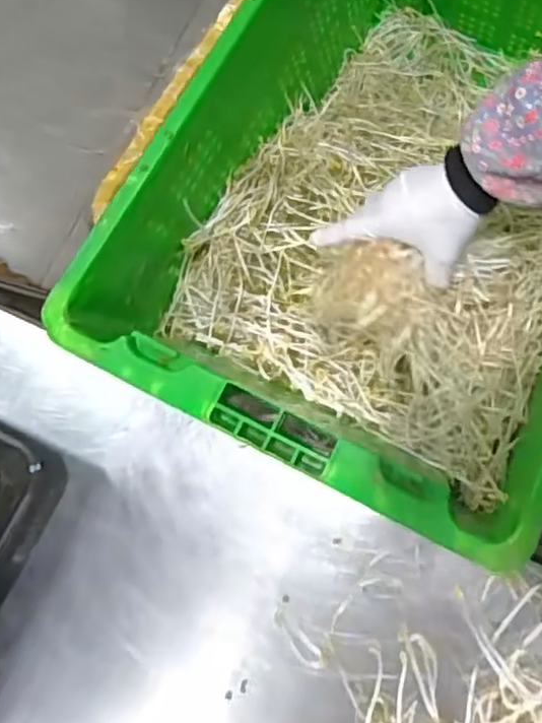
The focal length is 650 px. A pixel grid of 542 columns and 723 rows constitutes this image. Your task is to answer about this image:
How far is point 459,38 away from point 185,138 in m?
0.473

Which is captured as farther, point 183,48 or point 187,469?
point 183,48

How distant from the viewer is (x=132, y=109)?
58.83 inches

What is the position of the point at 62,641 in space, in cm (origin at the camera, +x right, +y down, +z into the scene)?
(-14.2, 18.9, 60.7)

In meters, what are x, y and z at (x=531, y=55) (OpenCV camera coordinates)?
(0.335, -0.395, 0.731)

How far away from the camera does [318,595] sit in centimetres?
56.6

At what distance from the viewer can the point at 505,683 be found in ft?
1.747

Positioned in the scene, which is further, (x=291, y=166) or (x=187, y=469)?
(x=291, y=166)

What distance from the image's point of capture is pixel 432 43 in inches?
31.12

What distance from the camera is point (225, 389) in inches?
20.16

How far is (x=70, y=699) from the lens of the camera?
0.603m

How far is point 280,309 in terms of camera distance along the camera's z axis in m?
0.661

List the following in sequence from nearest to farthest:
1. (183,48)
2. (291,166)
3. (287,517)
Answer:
(287,517)
(291,166)
(183,48)

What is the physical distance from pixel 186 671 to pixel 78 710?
3.14 inches

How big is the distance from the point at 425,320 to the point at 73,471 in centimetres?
30.6

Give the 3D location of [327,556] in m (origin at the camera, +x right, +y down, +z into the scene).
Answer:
(0.051, 0.140, 0.565)

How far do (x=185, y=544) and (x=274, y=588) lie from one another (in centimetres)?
7.7

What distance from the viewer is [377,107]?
76.2 centimetres

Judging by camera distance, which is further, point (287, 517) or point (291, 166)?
point (291, 166)

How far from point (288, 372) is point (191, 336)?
0.108 m

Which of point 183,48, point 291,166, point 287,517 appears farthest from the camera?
point 183,48

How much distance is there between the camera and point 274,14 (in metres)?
0.570

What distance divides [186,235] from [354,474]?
299 mm
